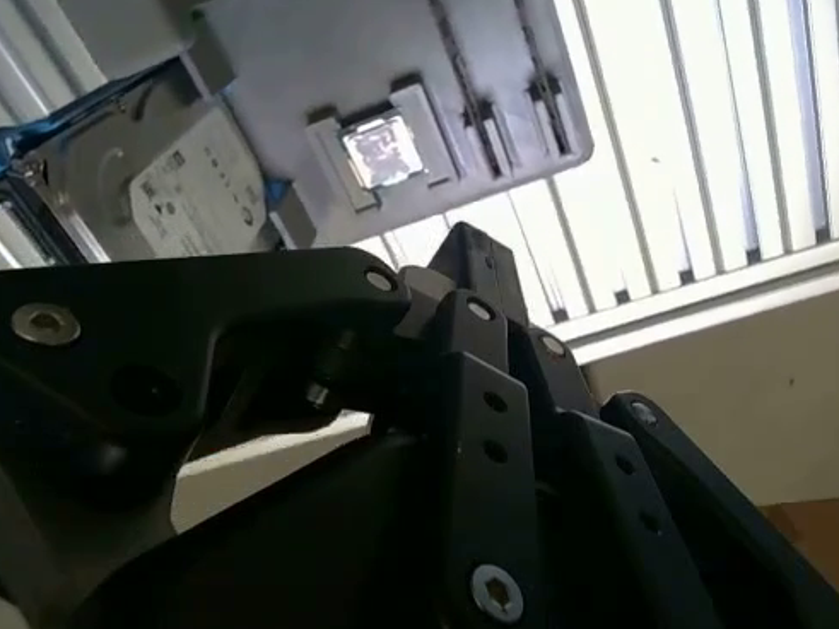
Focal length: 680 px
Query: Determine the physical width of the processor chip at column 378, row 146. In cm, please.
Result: 3.5 cm.
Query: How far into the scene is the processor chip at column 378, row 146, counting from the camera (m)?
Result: 0.347 m.
